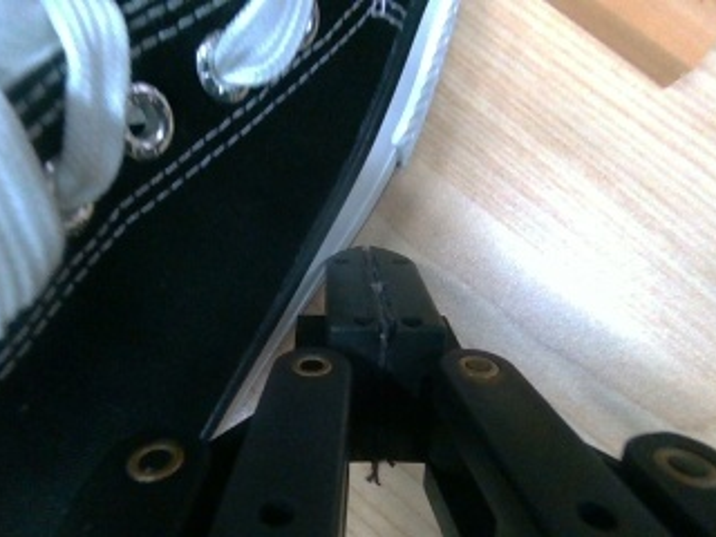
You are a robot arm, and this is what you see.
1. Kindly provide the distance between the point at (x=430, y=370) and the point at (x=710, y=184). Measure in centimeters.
10.9
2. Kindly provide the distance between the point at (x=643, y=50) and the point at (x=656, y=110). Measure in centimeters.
1.7
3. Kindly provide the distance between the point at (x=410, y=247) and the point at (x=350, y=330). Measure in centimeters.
5.2
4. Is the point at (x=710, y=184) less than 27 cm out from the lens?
yes
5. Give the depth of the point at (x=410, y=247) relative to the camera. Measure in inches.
5.0
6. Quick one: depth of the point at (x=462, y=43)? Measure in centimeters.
13.6
